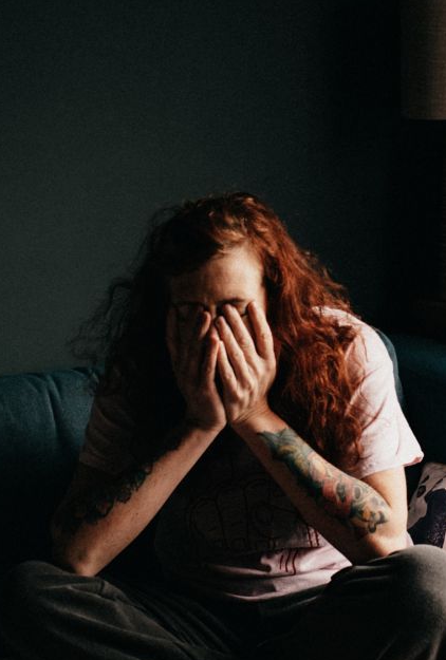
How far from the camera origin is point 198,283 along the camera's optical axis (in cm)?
172

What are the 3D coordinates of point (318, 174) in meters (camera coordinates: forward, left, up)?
(2.62, -0.22, 0.35)

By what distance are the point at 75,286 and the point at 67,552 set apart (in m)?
0.75

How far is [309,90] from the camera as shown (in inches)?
101

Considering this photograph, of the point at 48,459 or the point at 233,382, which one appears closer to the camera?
the point at 233,382

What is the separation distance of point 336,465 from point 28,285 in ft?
2.77

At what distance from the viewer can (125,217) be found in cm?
241

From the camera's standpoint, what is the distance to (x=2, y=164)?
2.27 m

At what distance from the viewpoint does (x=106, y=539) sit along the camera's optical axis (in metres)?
1.76

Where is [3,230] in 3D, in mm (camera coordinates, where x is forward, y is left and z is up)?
(2294, 430, 195)

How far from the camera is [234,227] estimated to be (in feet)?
5.81

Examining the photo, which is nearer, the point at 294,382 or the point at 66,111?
the point at 294,382

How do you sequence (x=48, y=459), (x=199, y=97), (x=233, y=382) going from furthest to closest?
1. (x=199, y=97)
2. (x=48, y=459)
3. (x=233, y=382)

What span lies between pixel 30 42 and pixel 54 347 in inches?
24.0

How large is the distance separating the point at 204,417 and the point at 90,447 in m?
0.21

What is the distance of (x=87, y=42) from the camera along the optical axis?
2307 millimetres

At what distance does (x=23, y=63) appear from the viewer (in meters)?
2.26

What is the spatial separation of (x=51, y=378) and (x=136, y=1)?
2.61ft

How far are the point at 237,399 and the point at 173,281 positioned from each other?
20cm

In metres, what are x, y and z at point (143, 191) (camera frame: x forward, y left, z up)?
(2.42, 0.17, 0.29)

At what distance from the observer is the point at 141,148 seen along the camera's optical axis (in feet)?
7.87

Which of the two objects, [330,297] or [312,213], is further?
[312,213]

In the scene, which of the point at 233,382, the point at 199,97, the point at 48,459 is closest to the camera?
the point at 233,382
